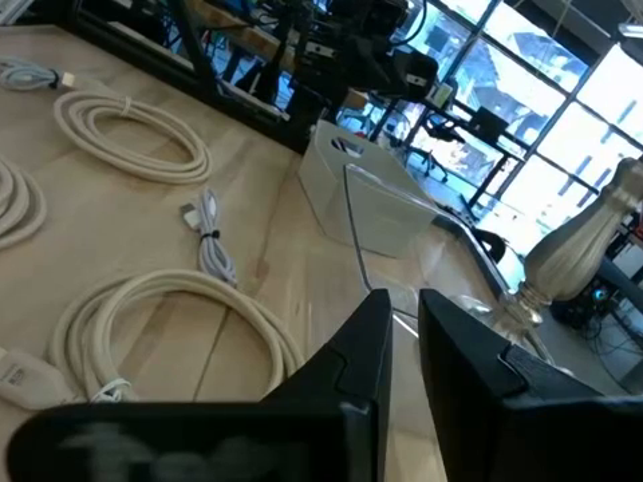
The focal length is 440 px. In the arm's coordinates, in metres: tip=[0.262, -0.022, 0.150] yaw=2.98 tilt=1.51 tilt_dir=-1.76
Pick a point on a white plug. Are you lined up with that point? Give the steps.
White plug: pixel (22, 379)
Spot straight below the gripper: below the image
Error right in the image ~ -0.115 m
Error up in the image ~ 0.065 m
Image right, in the arm's axes = (cos(yaw), sin(yaw)) = (cos(2.98), sin(2.98)) = (-0.987, 0.161)
Image up, in the arm's axes = (-sin(yaw), cos(yaw)) = (-0.161, -0.987)
Move = error right * image right + error up * image up = -0.115 * (-0.987, 0.161) + 0.065 * (-0.161, -0.987) = (0.103, -0.083) m
New position = tip + move = (0.262, -0.022) + (0.103, -0.083) = (0.365, -0.105) m
Distance to move = sqrt(0.103**2 + (-0.083)**2) = 0.132 m
Lined up (within 0.02 m)? 0.132 >= 0.02, so no
